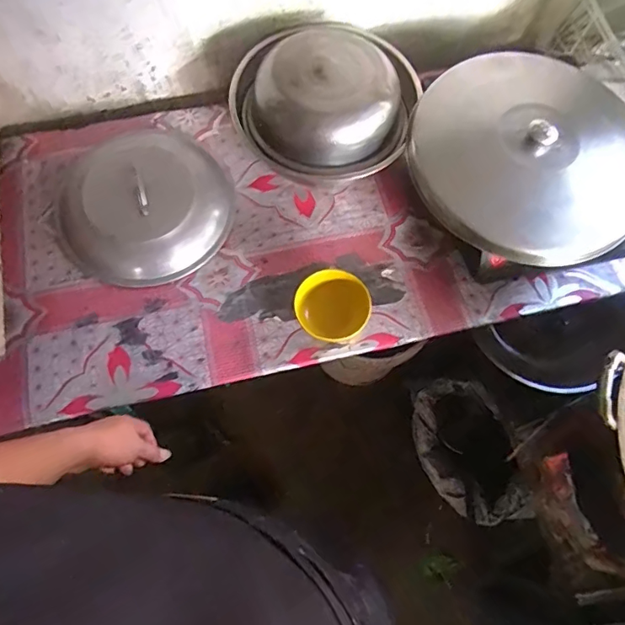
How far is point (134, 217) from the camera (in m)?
0.818
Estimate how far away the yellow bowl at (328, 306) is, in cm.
77.7
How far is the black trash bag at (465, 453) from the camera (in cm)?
129.6
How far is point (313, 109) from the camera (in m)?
0.761
